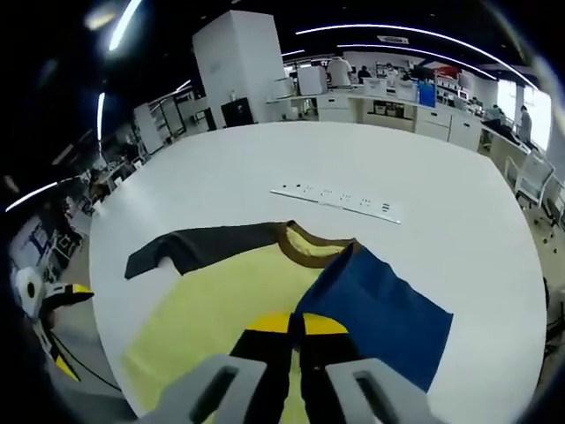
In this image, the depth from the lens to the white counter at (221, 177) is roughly 54.7 cm.
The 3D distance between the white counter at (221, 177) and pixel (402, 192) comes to 51.0 cm.
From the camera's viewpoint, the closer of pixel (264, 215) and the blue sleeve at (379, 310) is the blue sleeve at (379, 310).
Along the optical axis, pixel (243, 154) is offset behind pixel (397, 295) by 45.0 cm.
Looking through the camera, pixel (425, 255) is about 23.7 cm away.
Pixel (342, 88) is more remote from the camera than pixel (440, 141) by 159.2 cm.
